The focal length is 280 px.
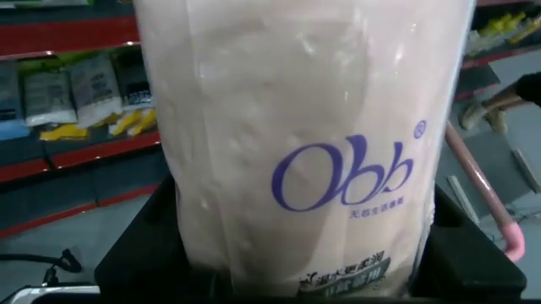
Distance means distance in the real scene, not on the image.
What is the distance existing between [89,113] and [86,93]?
0.055 meters

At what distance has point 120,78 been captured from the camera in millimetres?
712

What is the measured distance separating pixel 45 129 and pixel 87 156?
0.372 feet

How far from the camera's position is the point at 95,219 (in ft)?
3.452

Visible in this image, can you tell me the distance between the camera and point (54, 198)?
980 millimetres

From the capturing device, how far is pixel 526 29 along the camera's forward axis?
1214 mm

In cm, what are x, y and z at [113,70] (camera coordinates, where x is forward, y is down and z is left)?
(72.0, -21.4, 40.5)

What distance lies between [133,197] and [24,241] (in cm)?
37.9

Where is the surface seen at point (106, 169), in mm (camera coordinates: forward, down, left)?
(1043, 64, 612)

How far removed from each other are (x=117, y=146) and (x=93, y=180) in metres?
0.396

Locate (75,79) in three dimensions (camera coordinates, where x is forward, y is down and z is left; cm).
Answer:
(72.0, -19.0, 50.6)

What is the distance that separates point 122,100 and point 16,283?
0.791m

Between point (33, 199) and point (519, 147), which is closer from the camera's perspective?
point (33, 199)

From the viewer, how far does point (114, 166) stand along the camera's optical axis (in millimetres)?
1053

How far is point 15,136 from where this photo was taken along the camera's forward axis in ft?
2.186

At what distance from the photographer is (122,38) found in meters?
0.408

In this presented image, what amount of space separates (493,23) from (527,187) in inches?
61.26

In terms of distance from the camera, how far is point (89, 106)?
692 mm

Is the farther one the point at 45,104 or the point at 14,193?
the point at 14,193

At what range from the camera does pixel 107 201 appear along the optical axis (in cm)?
102.5

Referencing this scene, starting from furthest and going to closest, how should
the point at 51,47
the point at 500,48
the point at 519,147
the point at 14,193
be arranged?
the point at 519,147, the point at 500,48, the point at 14,193, the point at 51,47

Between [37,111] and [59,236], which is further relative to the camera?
[59,236]

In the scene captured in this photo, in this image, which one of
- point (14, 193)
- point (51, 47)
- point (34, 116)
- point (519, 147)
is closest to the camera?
point (51, 47)
